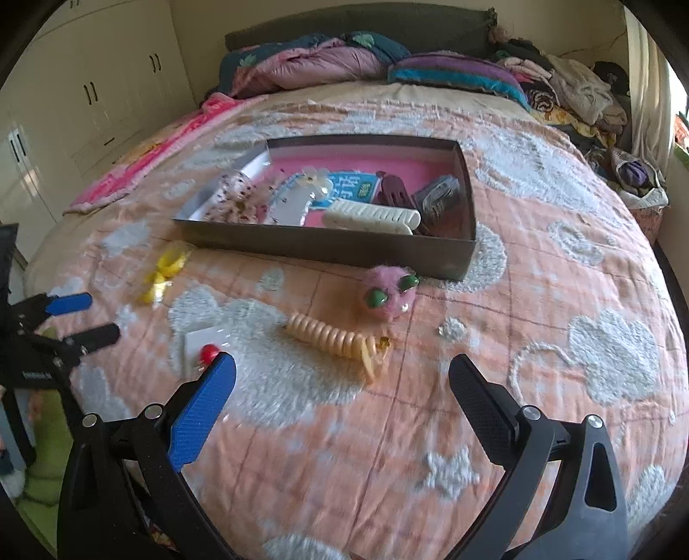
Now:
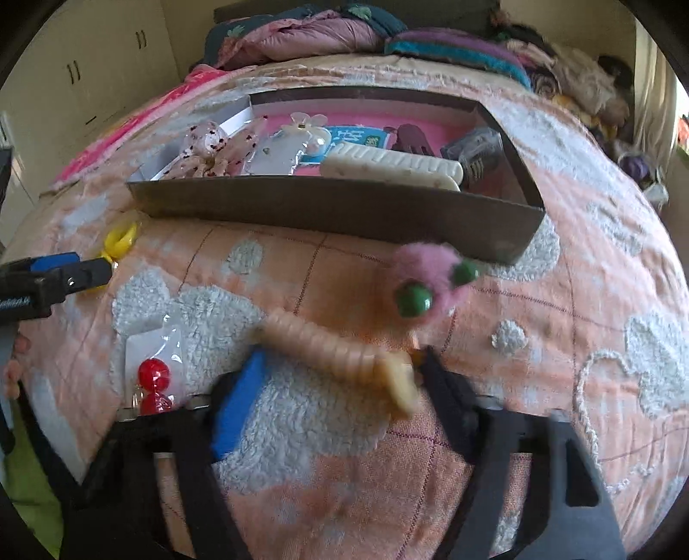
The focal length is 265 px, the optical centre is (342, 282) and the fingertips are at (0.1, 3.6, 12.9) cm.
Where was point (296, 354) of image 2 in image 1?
[306, 340]
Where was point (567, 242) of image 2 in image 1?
[514, 260]
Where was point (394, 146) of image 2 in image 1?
[379, 194]
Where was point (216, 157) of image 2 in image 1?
[246, 203]
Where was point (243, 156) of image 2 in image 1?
[267, 203]
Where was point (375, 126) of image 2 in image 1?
[369, 170]
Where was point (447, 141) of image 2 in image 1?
[425, 181]
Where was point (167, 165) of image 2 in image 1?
[203, 204]
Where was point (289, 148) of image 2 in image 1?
[301, 198]
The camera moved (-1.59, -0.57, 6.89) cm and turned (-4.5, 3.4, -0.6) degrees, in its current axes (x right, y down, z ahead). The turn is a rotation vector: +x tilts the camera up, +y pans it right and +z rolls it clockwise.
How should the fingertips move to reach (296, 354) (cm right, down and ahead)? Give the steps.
Same point in image 1: (306, 340)
Lens distortion: small
Without the rotation = (306, 340) rotated by (4.5, -3.4, 0.6) degrees = (290, 319)
Shift in y = 319 − 354 = -35 px
Pixels from centre = 319 − 282 = 37 px
Depth = (focal length × move down − pixels from centre × move ahead) ÷ shift = (265 × (-0.57) − 37 × 6.89) ÷ (-35) = (-151.05 − 254.93) ÷ (-35) = -405.98 ÷ (-35) = 11.6 cm
Right of the camera = (x − centre x) × depth ÷ focal length = (296 − 342) × 11.6 ÷ 265 = -2.0 cm
Down from the camera = (y − centre y) × depth ÷ focal length = (354 − 282) × 11.6 ÷ 265 = 3.2 cm
Offset = (right, down, depth) − fingertips = (-2.0, 3.2, 11.6) − (0.1, 3.6, 12.9) = (-2.1, -0.4, -1.3) cm
Between the fingers? maybe
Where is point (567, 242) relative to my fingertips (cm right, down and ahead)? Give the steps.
Same point in image 1: (514, 260)
Lens distortion: too large to triangulate
Estimated depth ≈ 13.4 cm
Right of the camera ≈ 15.9 cm
Down from the camera ≈ -2.9 cm
Offset = (right, down, depth) − fingertips = (15.9, -2.9, 13.4) − (0.1, 3.6, 12.9) = (15.8, -6.5, 0.5) cm
Between the fingers? no
